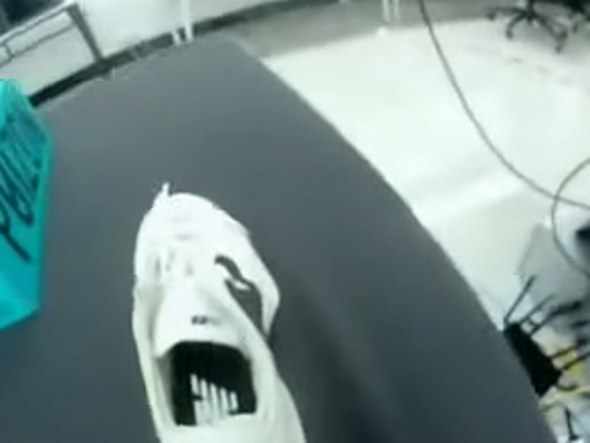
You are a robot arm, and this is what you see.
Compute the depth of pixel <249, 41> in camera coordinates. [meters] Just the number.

2.77

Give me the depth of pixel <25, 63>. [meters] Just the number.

2.46

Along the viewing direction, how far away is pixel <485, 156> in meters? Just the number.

1.66

